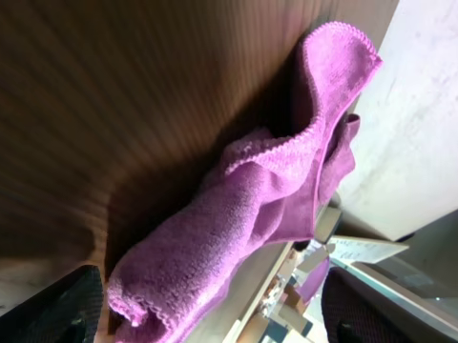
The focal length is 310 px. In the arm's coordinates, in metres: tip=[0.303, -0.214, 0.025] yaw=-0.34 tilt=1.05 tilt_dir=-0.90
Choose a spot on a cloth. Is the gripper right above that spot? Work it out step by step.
Cloth: at (252, 209)
Spot straight below the gripper: (182, 264)
Gap right in the picture: about 0.043 m
Gap up in the picture: about -0.022 m (measured in the arm's xy plane; from this camera angle, the point appears above the landing spot)
Picture right, in the arm's axes = (cos(yaw), sin(yaw)) = (cos(-0.34), sin(-0.34)) = (0.943, -0.333)
Picture up, in the arm's axes = (-sin(yaw), cos(yaw)) = (0.333, 0.943)
Move = gap right * picture right + gap up * picture up = 0.043 * (0.943, -0.333) + (-0.022) * (0.333, 0.943) = (0.033, -0.035) m
Target = tip + move = (0.303, -0.214) + (0.033, -0.035) = (0.336, -0.249) m
Distance to move = sqrt(0.033^2 + (-0.035)^2) = 0.048 m
Lined up (within 0.02 m)? 0.048 >= 0.02, so no
